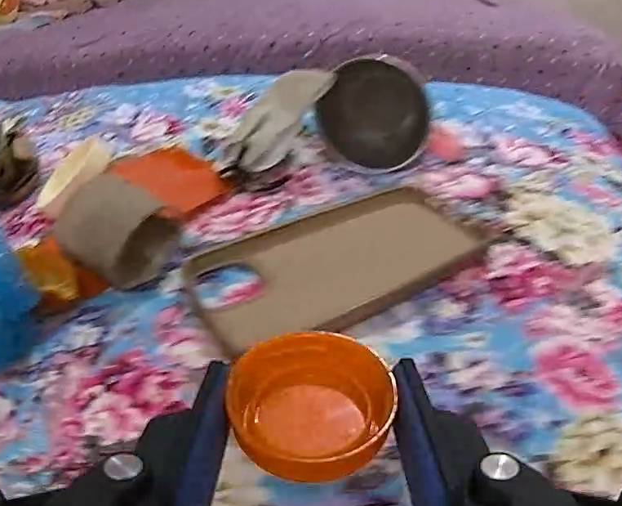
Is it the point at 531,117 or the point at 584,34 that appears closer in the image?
the point at 531,117

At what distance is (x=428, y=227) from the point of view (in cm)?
26.8

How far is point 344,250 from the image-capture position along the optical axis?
25.3 cm

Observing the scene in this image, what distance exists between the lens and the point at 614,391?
164 millimetres

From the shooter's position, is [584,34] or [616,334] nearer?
[616,334]

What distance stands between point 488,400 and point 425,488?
0.335 ft

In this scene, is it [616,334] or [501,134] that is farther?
[501,134]

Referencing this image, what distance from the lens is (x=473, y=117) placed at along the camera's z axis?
1.276 ft

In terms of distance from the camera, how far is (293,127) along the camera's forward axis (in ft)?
1.025

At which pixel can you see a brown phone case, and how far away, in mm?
(339, 261), 246 mm

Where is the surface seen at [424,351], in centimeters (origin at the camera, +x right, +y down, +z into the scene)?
(4.5, 4.0, 19.7)

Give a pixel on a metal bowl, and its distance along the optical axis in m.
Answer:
(373, 112), 0.342 m

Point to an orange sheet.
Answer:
[167, 183]

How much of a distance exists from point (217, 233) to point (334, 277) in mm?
76

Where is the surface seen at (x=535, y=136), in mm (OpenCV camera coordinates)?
(175, -90, 358)

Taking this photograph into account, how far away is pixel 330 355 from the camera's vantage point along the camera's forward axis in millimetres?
121

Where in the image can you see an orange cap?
(311,415)

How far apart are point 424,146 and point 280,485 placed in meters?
0.238

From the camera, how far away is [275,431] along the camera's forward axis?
4.30 inches

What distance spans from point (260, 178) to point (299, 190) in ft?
0.102

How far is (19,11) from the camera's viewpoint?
1.708 meters

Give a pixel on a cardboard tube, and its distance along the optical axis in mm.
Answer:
[118,236], 215 mm
